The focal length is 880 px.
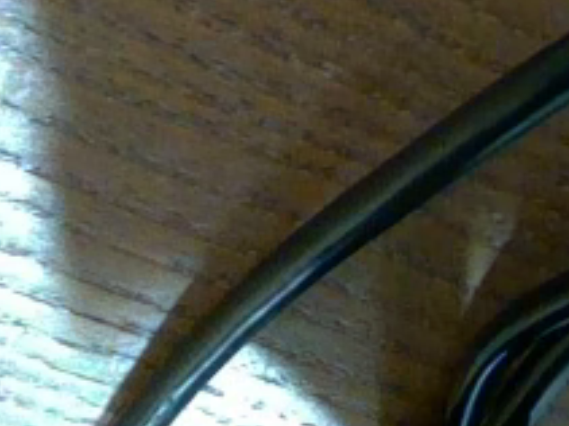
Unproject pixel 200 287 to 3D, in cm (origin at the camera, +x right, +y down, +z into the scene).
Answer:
(-0.7, 0.7, 8.4)

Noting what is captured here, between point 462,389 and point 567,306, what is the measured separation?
1.4 cm

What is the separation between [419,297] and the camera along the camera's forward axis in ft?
0.28

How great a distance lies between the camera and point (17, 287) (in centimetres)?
8.5

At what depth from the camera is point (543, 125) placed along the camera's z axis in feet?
0.24

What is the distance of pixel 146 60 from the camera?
74 millimetres

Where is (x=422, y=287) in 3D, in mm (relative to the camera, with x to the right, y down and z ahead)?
(13, 7, 83)

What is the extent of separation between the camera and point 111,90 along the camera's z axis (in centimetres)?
7.6

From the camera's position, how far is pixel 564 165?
76 millimetres

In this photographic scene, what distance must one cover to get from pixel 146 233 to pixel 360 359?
0.02 meters

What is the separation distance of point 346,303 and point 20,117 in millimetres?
33

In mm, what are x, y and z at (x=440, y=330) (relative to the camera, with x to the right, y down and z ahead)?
(16, 12, 85)

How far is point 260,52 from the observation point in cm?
7.3

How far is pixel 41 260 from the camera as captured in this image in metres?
0.08

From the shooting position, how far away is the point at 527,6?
2.75 inches

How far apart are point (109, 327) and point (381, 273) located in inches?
1.02

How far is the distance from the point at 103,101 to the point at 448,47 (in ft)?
0.10

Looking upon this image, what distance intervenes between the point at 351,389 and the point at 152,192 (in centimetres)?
2.8
